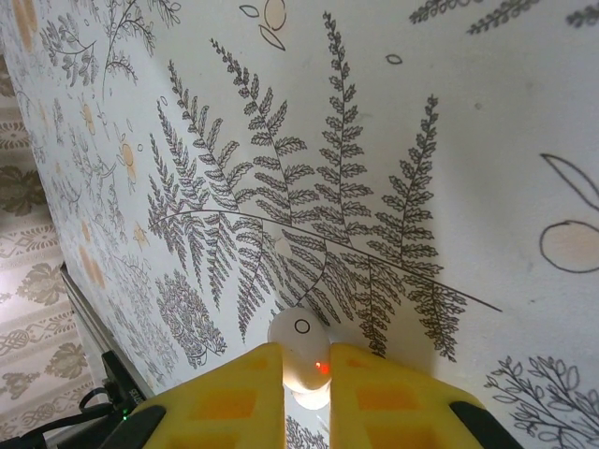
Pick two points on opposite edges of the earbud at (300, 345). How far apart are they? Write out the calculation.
True size ≈ 2.7 cm
Endpoints: (287, 309), (323, 406)
Size in pixels = √((323 - 287)² + (406 - 309)²) = 103 px
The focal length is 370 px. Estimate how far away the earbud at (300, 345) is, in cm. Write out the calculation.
Depth = focal length × true size / size in pixels = 370 × 2.7 / 103 = 9.7 cm
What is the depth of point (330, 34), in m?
0.071
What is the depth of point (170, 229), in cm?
16.2
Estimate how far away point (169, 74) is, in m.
0.124
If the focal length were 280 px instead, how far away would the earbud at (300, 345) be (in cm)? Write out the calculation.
Depth = focal length × true size / size in pixels = 280 × 2.7 / 103 = 7.3 cm
